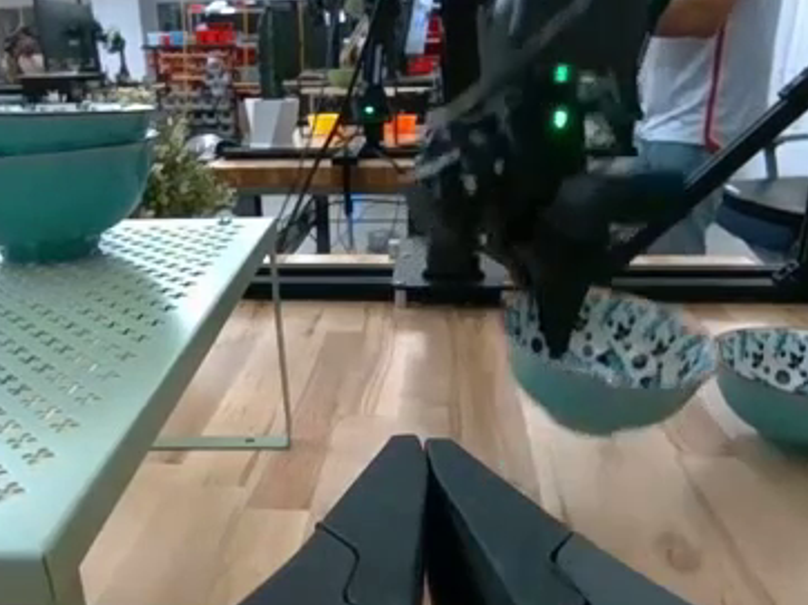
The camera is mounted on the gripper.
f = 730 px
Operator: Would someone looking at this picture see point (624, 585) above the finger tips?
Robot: no
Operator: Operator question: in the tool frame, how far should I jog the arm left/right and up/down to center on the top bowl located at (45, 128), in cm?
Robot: 15.5 cm to the left and 3.9 cm up
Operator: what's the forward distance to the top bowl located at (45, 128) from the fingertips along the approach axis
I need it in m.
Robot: 0.239 m
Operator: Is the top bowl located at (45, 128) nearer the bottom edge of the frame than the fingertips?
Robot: no
